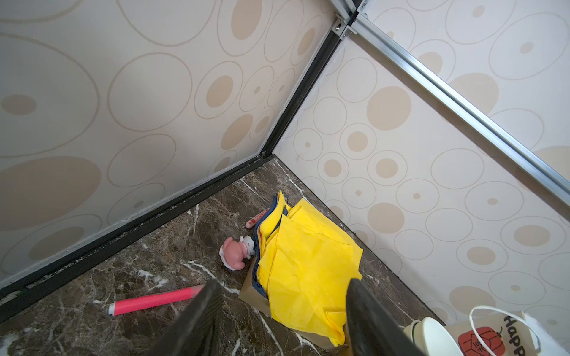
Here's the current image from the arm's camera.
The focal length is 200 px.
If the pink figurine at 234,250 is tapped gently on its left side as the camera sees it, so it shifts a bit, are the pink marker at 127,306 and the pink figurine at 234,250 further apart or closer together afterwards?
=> Further apart
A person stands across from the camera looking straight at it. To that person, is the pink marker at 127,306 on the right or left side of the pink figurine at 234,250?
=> Right
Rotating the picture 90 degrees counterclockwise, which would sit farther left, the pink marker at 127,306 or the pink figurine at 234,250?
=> The pink figurine
